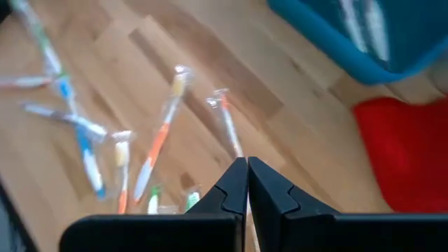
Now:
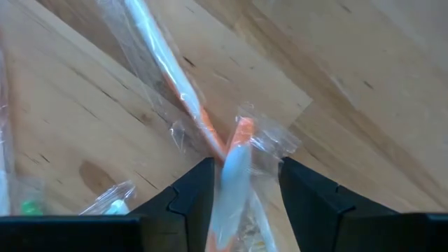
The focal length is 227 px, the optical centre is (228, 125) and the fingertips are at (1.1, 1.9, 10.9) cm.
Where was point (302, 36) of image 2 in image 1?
[283, 136]
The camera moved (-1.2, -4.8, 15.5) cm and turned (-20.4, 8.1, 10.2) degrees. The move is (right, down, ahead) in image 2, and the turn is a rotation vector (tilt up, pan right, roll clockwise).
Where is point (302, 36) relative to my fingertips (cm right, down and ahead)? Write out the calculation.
Match in image 1: (283, 136)
Lens distortion: small
With the camera's turn undone = (283, 136) rotated by (20.4, -8.1, -10.2) degrees = (246, 46)
Disparity in x = 246 − 302 = -56 px
Pixels from centre = 246 − 228 = 18 px
Depth = (focal length × move right − pixels from centre × move ahead) / disparity = (227 × (-1.2) − 18 × 15.5) / (-56) = (-272.4 − 279) / (-56) = -551.4 / (-56) = 9.8 cm
Right of the camera = (x − centre x) × depth / focal length = (302 − 228) × 9.8 / 227 = 3.2 cm
Down from the camera = (y − centre y) × depth / focal length = (36 − 125) × 9.8 / 227 = -3.8 cm
Offset = (right, down, depth) − fingertips = (3.2, -3.8, 9.8) − (1.1, 1.9, 10.9) = (2.1, -5.7, -1.1) cm
Between the fingers? no
